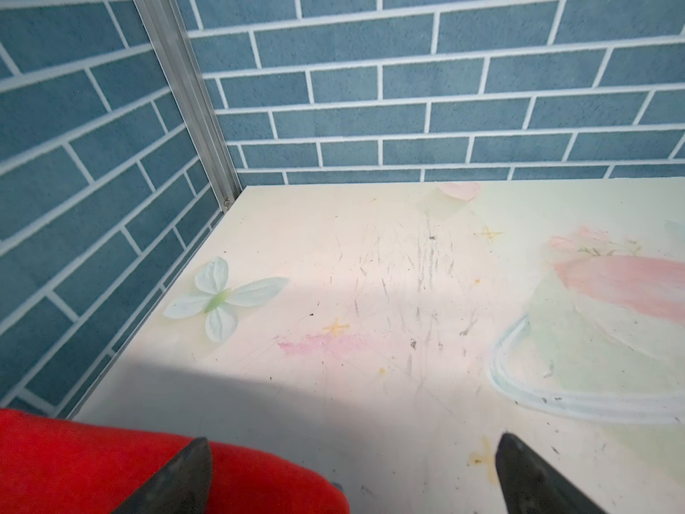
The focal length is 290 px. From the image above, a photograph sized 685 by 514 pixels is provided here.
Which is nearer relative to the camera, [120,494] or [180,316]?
[120,494]

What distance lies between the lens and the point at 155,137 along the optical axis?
0.36 meters

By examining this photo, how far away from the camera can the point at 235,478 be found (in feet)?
0.33

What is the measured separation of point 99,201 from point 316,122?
10.06 inches

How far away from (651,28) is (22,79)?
565 millimetres

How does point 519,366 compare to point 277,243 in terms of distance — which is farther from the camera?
point 277,243

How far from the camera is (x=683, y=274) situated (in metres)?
0.24

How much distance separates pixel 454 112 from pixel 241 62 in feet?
0.88

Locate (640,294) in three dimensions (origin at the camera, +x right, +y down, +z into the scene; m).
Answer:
(0.252, 0.029, 0.229)

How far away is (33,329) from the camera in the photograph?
245mm

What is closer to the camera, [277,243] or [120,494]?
[120,494]

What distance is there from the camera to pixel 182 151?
0.40 metres

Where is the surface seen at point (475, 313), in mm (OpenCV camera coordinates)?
(111, 44, 233)

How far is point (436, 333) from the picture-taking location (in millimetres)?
223

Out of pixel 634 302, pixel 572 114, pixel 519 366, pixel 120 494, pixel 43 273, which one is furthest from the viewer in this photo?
pixel 572 114

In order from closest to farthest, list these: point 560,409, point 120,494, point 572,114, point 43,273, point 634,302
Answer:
point 120,494, point 560,409, point 634,302, point 43,273, point 572,114

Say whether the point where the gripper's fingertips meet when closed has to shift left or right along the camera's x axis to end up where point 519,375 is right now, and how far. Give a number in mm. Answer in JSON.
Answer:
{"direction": "right", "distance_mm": 119}

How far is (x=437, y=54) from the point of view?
32.0cm

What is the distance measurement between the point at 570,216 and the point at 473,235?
11.7cm

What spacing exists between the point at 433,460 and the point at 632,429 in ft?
0.41

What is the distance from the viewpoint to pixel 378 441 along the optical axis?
0.17 m

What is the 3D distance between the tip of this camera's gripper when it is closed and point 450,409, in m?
0.12

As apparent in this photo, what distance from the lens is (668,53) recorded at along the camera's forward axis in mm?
288

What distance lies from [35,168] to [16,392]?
0.17 m

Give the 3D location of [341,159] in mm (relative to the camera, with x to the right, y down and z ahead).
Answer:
(0, -129, 416)

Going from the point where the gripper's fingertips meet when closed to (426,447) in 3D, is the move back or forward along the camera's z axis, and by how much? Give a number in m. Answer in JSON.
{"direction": "forward", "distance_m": 0.075}

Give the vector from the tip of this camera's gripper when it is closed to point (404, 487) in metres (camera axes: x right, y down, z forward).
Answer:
(0.030, 0.067, 0.062)
